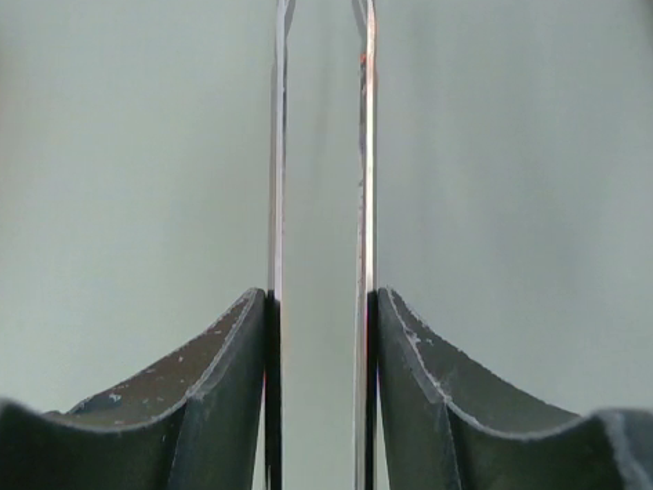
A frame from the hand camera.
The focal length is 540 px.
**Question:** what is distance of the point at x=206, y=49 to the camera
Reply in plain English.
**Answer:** I'd say 12.4 inches.

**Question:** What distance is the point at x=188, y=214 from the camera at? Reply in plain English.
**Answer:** Roughly 12.1 inches from the viewpoint.

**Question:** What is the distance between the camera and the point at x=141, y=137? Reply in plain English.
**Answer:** Approximately 12.5 inches.

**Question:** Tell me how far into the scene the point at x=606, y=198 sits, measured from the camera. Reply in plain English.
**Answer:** Roughly 10.7 inches from the viewpoint.

